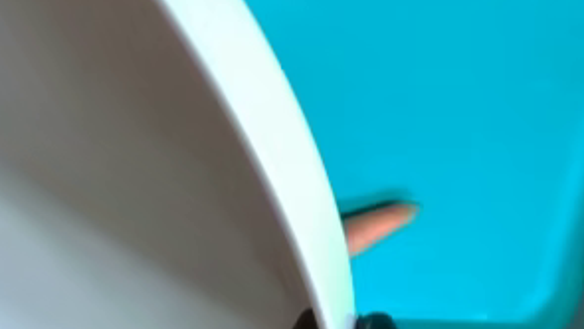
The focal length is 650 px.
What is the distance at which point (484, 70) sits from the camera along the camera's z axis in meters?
0.420

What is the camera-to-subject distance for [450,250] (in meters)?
0.444

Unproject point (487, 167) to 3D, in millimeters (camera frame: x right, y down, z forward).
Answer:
(139, 2, 448)

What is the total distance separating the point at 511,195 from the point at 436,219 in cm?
8.3

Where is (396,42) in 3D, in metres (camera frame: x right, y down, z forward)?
(0.061, -0.071, 0.366)

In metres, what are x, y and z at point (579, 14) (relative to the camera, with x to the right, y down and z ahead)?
(0.223, -0.116, 0.474)

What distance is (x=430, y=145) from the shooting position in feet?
1.330

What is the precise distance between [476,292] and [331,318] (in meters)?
0.428

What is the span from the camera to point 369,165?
0.377 meters

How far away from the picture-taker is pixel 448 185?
426 mm

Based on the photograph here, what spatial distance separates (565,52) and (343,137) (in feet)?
0.740

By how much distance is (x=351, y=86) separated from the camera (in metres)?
0.355

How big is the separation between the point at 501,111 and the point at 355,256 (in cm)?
15.3

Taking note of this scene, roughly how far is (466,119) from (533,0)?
10.3 cm

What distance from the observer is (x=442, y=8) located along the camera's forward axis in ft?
1.254

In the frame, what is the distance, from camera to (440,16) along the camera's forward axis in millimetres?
383

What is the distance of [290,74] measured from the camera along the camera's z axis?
1.075 feet
